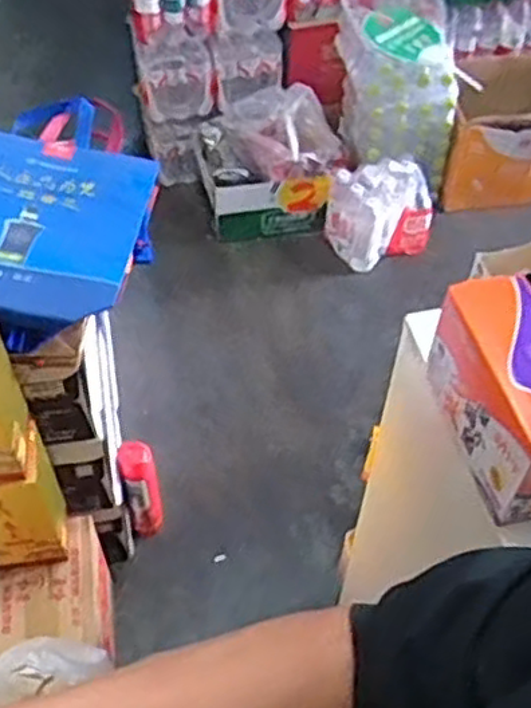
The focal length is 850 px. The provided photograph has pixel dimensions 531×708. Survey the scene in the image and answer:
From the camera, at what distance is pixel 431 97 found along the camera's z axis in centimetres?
214.5

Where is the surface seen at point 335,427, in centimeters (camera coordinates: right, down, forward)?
(16.1, 17.1, 197.7)

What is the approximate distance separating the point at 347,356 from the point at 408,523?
40.40 inches

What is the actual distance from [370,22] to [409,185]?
406mm

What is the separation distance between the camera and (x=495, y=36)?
2.280m

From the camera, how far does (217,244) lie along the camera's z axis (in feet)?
7.471

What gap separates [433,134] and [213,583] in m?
1.263

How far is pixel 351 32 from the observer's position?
6.935 feet

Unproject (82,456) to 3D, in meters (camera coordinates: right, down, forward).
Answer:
(-0.304, 0.170, 1.377)

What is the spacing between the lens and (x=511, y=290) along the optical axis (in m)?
0.762

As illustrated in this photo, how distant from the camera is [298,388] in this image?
205.0 cm

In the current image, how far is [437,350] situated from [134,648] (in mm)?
1101

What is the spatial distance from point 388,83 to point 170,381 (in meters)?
0.877

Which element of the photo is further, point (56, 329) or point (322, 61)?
point (322, 61)

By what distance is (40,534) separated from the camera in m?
1.327

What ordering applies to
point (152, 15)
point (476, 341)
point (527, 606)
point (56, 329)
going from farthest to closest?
point (152, 15)
point (56, 329)
point (476, 341)
point (527, 606)

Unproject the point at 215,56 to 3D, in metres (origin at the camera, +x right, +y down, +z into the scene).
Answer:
(-0.129, -0.741, 2.143)

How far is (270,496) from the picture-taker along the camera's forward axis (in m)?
1.820

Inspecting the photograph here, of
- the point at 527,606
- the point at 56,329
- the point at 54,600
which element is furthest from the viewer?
the point at 54,600

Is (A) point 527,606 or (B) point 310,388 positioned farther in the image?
(B) point 310,388

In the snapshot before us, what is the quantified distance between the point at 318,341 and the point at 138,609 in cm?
81.6

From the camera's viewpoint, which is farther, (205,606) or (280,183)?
(280,183)

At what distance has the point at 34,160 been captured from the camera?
1318mm
